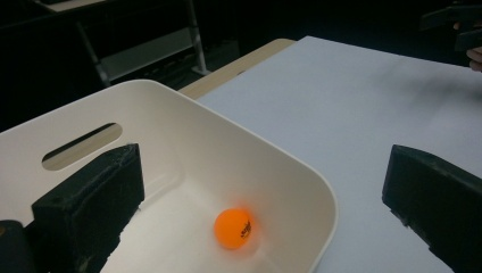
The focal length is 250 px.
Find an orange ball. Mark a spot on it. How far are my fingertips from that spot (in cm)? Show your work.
Where the fingertips would meet: pixel (262, 152), depth ~ 11.4 cm
Orange ball: pixel (233, 222), depth ~ 26.0 cm
Ahead = object depth - fingertip depth = 26.0 - 11.4 = 14.6 cm
Right of the fingertips ~ -1.7 cm
Down from the fingertips ~ 8.3 cm
Straight-line distance = sqrt(ahead**2 + right**2 + down**2) = sqrt(14.6**2 + (-1.7)**2 + 8.3**2) = 16.9 cm
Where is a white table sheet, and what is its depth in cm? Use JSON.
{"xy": [337, 99], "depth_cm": 47.2}
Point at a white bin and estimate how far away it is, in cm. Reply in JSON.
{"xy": [215, 170], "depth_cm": 27.5}
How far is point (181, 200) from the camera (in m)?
0.325
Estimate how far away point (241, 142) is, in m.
0.206
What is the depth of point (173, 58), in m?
2.314
